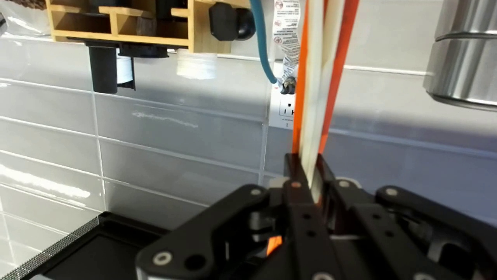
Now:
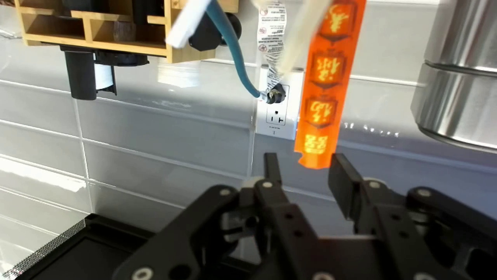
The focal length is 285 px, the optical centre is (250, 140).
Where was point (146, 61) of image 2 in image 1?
[167, 55]
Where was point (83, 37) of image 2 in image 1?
[109, 31]
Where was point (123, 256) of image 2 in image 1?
[136, 253]
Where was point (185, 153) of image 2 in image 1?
[199, 148]
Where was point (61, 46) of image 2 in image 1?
[86, 41]
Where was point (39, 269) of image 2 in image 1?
[55, 263]
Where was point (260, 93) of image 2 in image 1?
[277, 80]
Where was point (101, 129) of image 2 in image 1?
[117, 126]
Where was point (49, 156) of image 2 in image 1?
[65, 155]
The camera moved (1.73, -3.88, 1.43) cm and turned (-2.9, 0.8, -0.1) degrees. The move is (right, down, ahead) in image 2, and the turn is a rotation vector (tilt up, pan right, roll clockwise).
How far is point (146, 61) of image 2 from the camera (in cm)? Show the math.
Same point in image 1: (167, 55)
Lens distortion: small
Corrected for the turn = (167, 55) rotated by (2.9, -0.8, 0.1) degrees = (161, 38)
Shift in y = 38 - 61 = -23 px
Pixels from centre = 38 - 140 = -102 px
Depth = (focal length * move down - pixels from centre * move ahead) / shift = (285 * (-3.88) - (-102) * 1.43) / (-23) = (-1105.8 - (-145.86)) / (-23) = -959.94 / (-23) = 41.7 cm
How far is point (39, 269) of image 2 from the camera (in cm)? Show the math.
Same point in image 1: (55, 263)
Lens distortion: small
Corrected for the turn = (55, 263) rotated by (2.9, -0.8, 0.1) degrees = (53, 247)
Shift in y = 247 - 269 = -22 px
Pixels from centre = 247 - 140 = 107 px
Depth = (focal length * move down - pixels from centre * move ahead) / shift = (285 * (-3.88) - 107 * 1.43) / (-22) = (-1105.8 - 153.01) / (-22) = -1258.81 / (-22) = 57.2 cm
